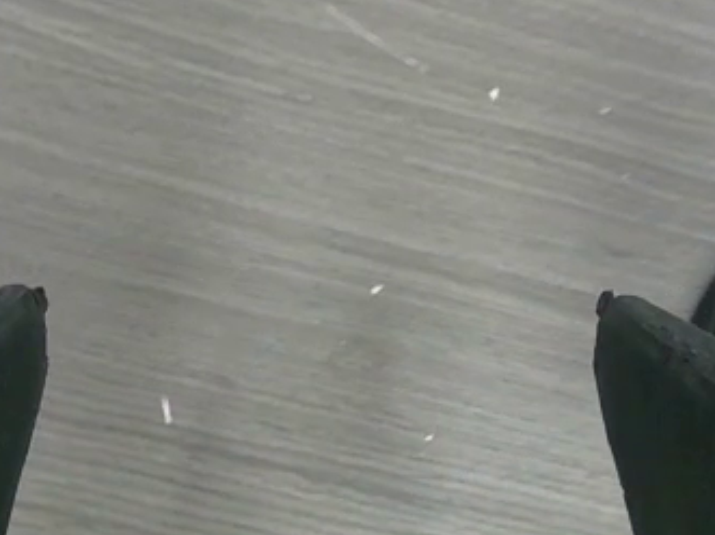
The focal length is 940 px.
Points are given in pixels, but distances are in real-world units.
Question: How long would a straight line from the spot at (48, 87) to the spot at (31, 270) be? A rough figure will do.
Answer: 55 millimeters.

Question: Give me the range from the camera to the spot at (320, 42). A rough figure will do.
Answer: 288 millimeters.

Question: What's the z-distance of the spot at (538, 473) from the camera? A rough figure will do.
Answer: 282 millimeters.

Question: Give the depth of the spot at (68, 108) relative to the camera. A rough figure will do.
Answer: 272 millimeters.

